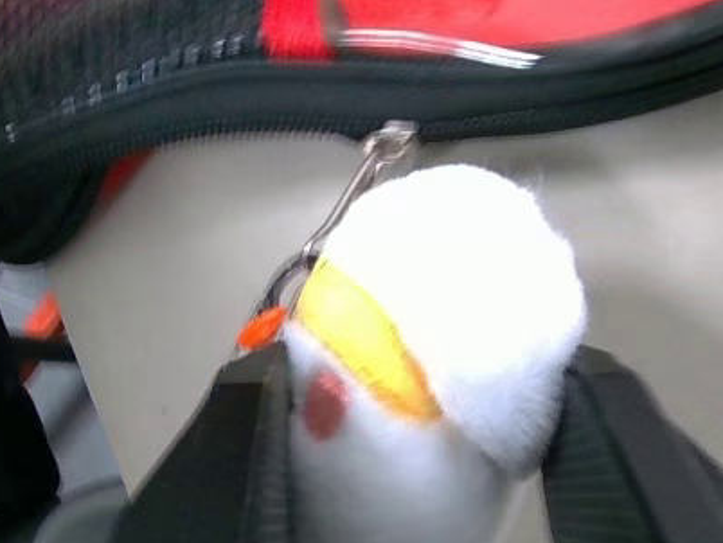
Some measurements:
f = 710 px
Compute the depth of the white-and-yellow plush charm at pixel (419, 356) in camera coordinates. I'd estimate 0.078 m.
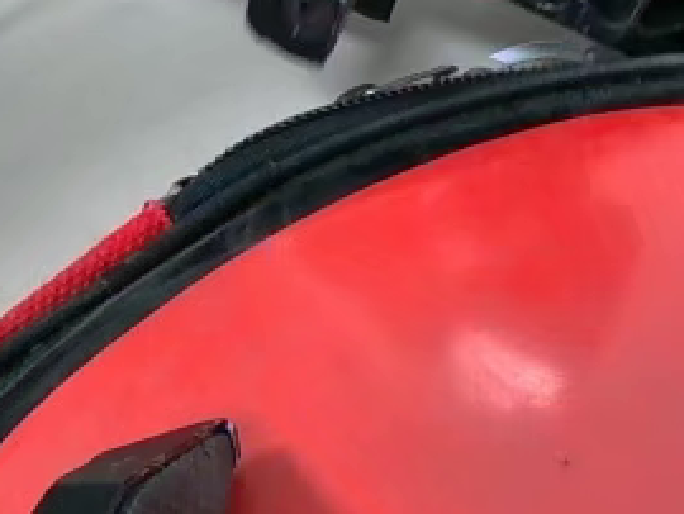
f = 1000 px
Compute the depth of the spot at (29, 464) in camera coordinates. I'd estimate 0.108 m.
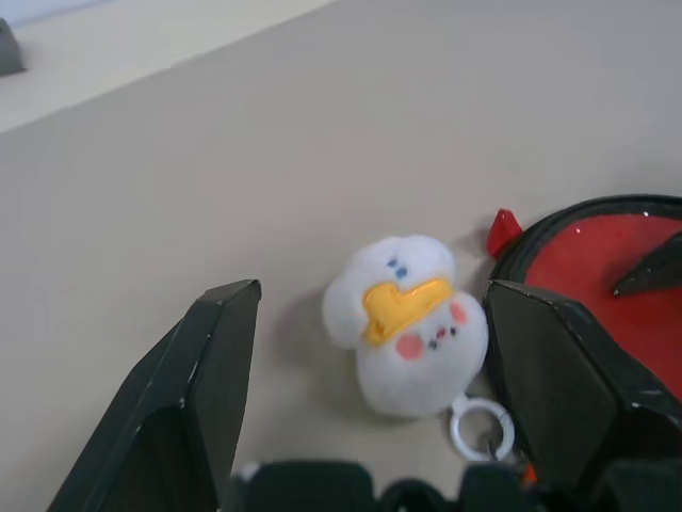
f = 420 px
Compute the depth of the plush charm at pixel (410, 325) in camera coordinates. I'd estimate 0.148 m.
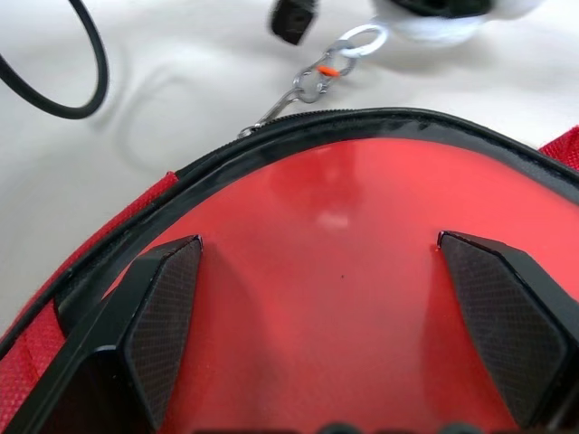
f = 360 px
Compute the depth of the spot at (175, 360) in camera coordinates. I'd estimate 0.077 m.
